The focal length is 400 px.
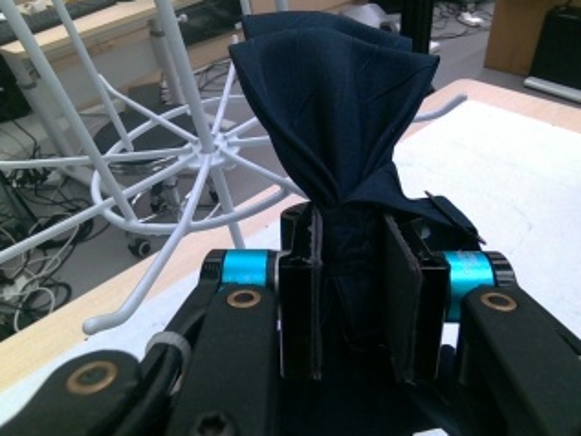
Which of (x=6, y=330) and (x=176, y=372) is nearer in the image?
(x=176, y=372)

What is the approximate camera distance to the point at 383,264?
9.2 cm

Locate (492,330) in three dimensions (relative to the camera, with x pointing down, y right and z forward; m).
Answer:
(0.018, 0.032, 0.061)

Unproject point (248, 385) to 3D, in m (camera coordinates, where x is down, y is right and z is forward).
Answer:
(0.022, -0.005, 0.052)

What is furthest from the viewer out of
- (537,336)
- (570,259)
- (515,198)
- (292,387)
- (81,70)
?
(81,70)

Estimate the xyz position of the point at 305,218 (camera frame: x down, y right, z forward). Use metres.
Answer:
(0.000, 0.004, 0.094)

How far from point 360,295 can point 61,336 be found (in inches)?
15.25

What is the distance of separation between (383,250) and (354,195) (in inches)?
0.58

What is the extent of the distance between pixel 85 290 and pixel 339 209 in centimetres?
139.8

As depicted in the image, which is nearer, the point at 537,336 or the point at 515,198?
the point at 537,336

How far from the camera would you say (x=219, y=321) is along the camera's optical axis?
66 millimetres

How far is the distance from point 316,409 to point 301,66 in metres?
0.078

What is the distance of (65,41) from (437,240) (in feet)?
4.324

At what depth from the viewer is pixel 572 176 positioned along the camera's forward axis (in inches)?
17.28

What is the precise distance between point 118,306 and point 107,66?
159.2cm

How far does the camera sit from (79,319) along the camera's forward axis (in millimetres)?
399

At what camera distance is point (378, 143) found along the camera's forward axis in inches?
3.87

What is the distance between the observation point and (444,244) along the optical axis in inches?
4.06

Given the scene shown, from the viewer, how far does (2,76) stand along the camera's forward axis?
2.204m

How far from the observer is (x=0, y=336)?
3.929ft

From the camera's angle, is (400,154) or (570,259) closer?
(570,259)

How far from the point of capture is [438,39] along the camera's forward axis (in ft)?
8.593

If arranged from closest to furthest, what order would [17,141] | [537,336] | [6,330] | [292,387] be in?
[537,336] → [292,387] → [6,330] → [17,141]
